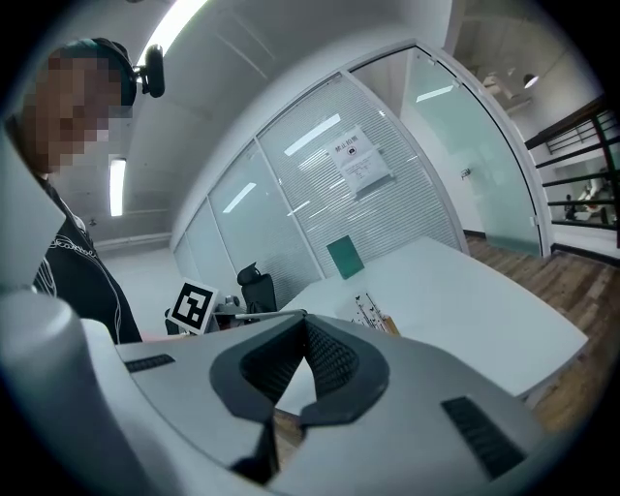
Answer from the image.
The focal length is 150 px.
<question>Give the 3D distance separating the spot at (210,247) and the spot at (215,149). Report lengths in m. Roughly is fine. Reply in plain English.</question>
<answer>Approximately 1.5 metres.</answer>
<question>Tell me by how much the spot at (181,216) is farther from the camera than the spot at (251,180). Report lengths in m. Roughly is fine. Reply in plain English.</question>
<answer>The spot at (181,216) is farther by 0.9 metres.</answer>
<question>Distance, the spot at (251,180) to the spot at (417,321)? Report lengths in m. Roughly is fine. Reply in plain English.</question>
<answer>approx 1.7 metres</answer>
<question>Estimate how far from the lens the spot at (417,321) is. Report lengths in m. Roughly is fine. Reply in plain English.</question>
<answer>0.3 metres from the camera.</answer>
<question>Which has more distance from the camera: the spot at (210,247) or the spot at (335,211)? Reply in plain English.</question>
<answer>It's the spot at (210,247).</answer>
<question>What is the distance between the camera and the spot at (258,253)? Report lengths in m. Roughly is fine. Reply in plain English.</question>
<answer>Roughly 1.6 metres.</answer>
